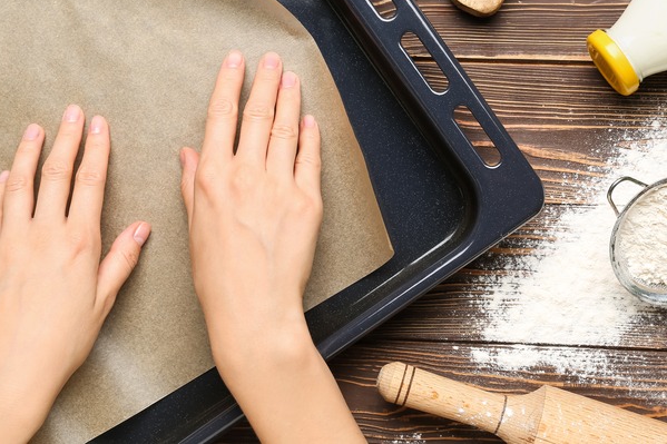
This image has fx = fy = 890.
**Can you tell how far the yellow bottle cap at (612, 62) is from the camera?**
0.55 meters

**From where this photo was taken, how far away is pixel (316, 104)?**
0.54 meters

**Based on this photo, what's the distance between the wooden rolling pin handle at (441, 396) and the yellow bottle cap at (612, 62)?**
0.23 meters

